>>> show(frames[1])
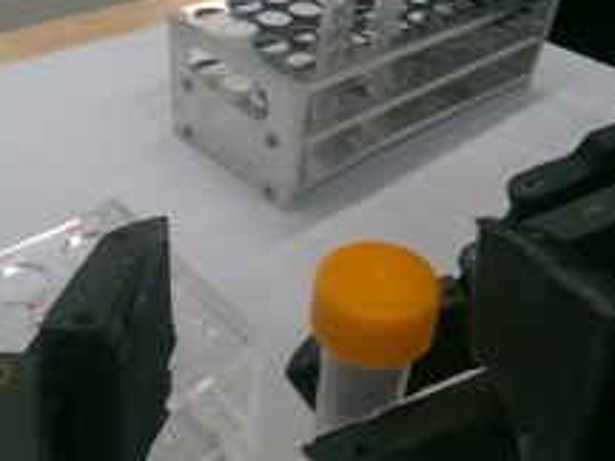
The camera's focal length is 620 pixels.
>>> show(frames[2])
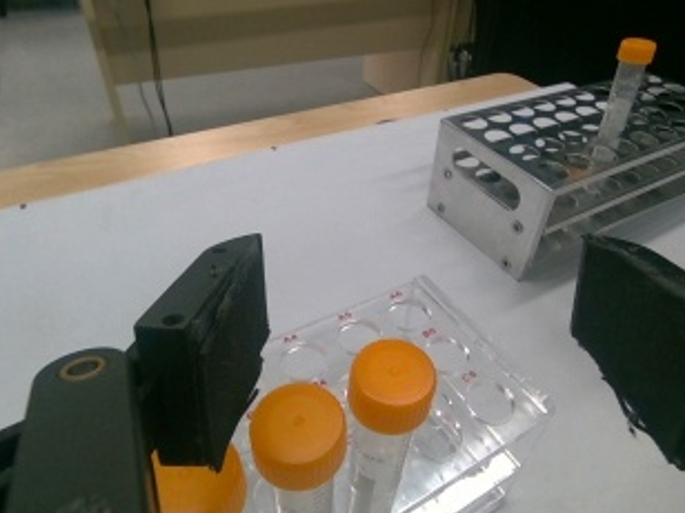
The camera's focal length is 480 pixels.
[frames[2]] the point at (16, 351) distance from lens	267 millimeters
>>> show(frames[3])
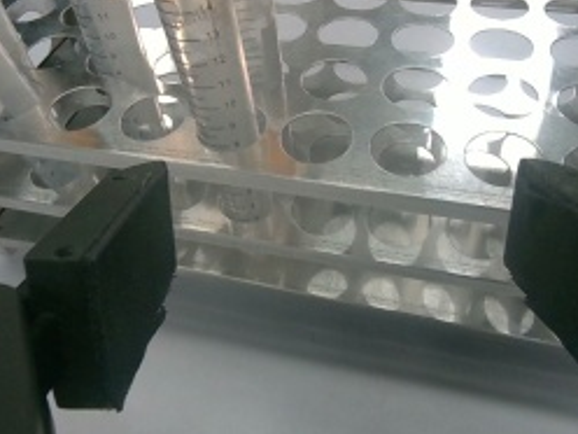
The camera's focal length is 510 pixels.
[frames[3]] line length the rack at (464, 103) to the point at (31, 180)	140 millimeters
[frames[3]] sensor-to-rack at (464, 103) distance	135 millimeters
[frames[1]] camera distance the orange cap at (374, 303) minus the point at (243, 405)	-83 millimeters
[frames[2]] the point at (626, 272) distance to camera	84 millimeters
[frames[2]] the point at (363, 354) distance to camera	117 millimeters
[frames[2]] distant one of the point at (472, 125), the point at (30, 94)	the point at (30, 94)
